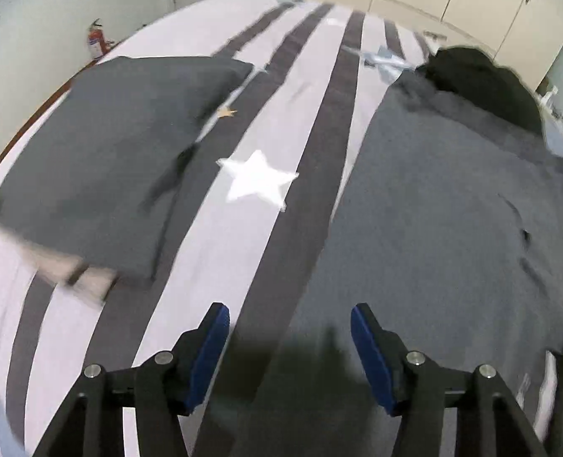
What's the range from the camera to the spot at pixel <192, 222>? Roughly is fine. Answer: The distance from the camera to the spot at pixel <192, 222> is 21 cm.
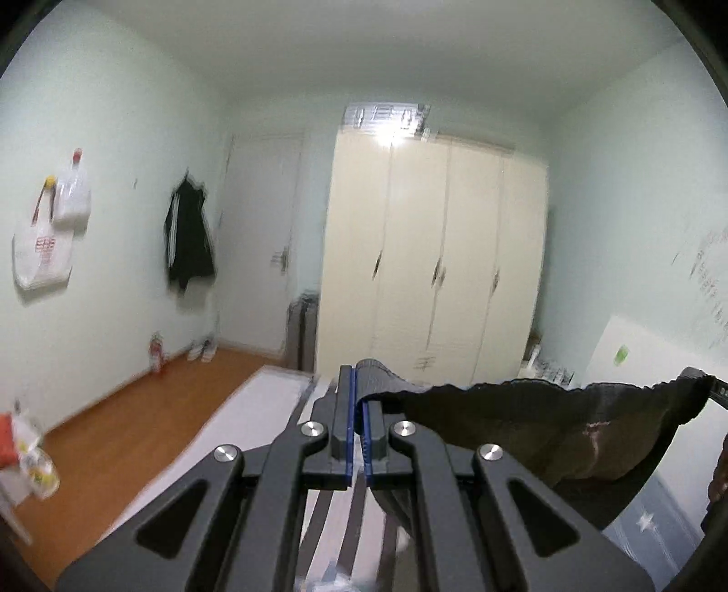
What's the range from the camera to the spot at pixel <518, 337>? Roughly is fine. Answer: The distance from the camera to the spot at pixel <518, 337> is 181 cm.
